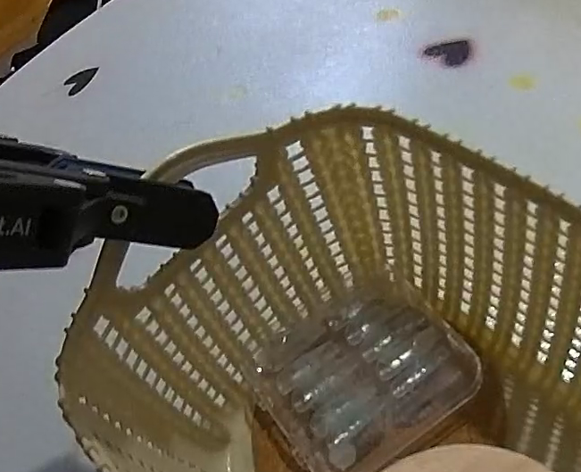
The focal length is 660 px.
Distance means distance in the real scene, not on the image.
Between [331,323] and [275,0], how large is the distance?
0.968 feet

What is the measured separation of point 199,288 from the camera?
8.99 inches

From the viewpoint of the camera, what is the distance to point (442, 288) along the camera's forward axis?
0.240 meters

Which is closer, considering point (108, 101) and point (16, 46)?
point (108, 101)

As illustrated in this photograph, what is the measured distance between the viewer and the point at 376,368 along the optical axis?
235 mm

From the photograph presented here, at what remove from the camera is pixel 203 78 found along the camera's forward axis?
1.384ft

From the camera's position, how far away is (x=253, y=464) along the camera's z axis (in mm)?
246

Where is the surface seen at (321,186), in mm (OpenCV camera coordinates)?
(11, -17, 236)

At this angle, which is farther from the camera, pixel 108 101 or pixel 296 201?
pixel 108 101

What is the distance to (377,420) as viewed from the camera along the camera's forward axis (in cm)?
22.4

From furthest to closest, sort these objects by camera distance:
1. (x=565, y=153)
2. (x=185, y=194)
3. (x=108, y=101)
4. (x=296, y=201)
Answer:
(x=108, y=101) > (x=565, y=153) > (x=296, y=201) > (x=185, y=194)

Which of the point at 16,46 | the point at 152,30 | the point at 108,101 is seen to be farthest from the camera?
the point at 16,46

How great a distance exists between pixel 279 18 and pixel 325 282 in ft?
0.826

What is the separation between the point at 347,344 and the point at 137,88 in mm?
273

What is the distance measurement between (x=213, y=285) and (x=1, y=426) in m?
0.160

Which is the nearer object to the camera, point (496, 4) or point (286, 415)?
point (286, 415)

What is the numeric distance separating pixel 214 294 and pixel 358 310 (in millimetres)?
57

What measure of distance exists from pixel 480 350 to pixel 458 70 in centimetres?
18.6

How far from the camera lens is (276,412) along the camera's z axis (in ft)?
0.796

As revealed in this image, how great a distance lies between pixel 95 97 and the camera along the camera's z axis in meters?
0.450

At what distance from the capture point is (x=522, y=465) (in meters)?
0.129

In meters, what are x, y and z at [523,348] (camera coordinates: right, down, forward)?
(0.082, 0.039, 0.221)

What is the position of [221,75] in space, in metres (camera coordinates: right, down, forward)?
(-0.047, -0.103, 0.418)
